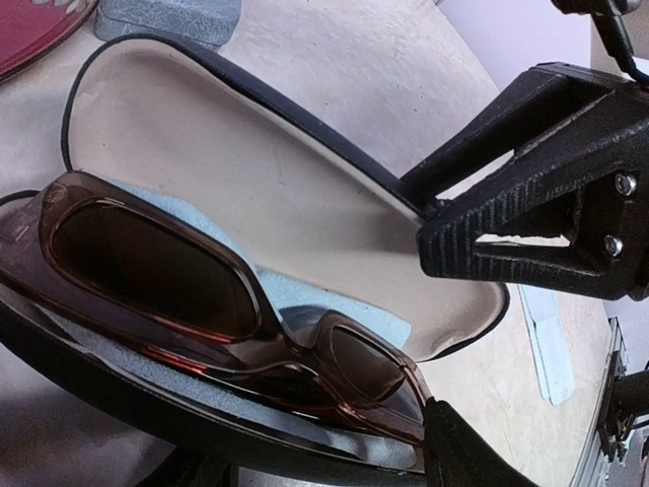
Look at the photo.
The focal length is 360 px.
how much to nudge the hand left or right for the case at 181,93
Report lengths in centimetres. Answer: Left by 3.8 centimetres.
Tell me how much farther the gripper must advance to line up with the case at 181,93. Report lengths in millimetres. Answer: 27 millimetres.
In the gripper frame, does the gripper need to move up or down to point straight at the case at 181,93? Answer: Up.
